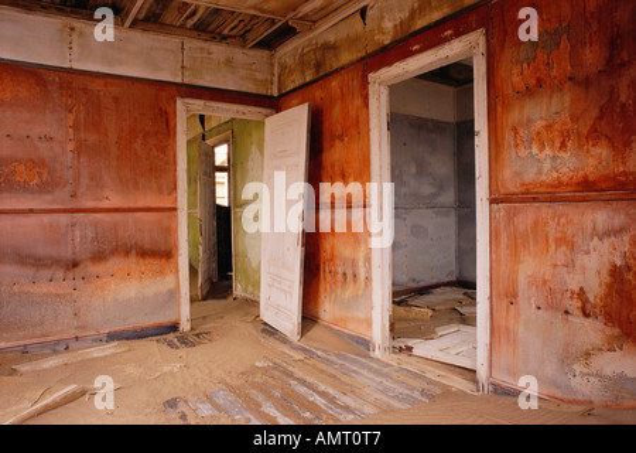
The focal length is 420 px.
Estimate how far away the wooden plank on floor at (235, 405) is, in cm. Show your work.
Opposite edges: (216, 389), (252, 424)
Real span ≈ 33.9 cm
Span in the image = √((252 − 216)² + (424 − 389)²) = 50 px
Distance = focal length × real span ÷ span in the image = 420 × 33.9 ÷ 50 = 284.8 cm
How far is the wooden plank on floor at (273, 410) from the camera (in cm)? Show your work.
Opposite edges: (251, 392), (292, 424)
Real span ≈ 34.1 cm
Span in the image = √((292 − 251)² + (424 − 392)²) = 52 px
Distance = focal length × real span ÷ span in the image = 420 × 34.1 ÷ 52 = 275.4 cm
